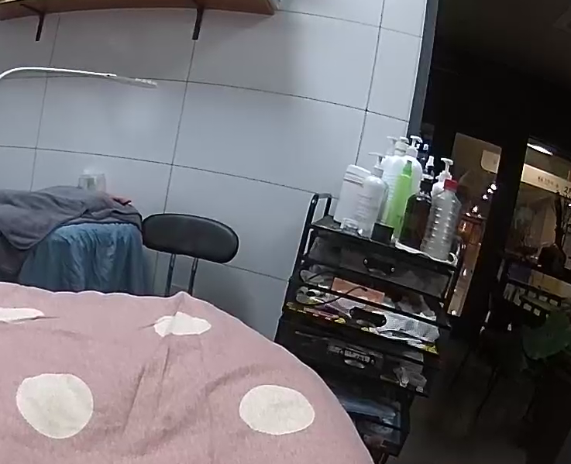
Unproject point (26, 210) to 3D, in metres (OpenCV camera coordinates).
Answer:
(-0.611, -0.078, 1.030)

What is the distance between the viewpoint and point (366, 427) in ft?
2.964

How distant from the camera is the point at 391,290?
0.985 m

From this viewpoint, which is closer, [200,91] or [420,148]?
[420,148]

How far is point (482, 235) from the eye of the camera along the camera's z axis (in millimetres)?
4296

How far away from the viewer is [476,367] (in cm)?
326.6

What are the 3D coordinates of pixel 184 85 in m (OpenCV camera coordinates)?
(-0.322, -0.513, 1.561)

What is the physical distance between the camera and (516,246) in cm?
416.9

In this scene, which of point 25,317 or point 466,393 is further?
point 466,393

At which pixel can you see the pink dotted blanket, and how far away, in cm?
(119, 450), 33.3 cm

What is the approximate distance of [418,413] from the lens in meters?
2.335

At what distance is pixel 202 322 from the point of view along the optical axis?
525 mm

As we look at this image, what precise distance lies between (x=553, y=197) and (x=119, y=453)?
4723 millimetres

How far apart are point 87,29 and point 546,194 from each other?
4113 mm

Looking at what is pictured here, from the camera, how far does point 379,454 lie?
88.8 cm

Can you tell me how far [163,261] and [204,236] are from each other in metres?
0.182

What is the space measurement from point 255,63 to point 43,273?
95.1 cm

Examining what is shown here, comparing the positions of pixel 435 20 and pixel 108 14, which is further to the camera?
pixel 108 14
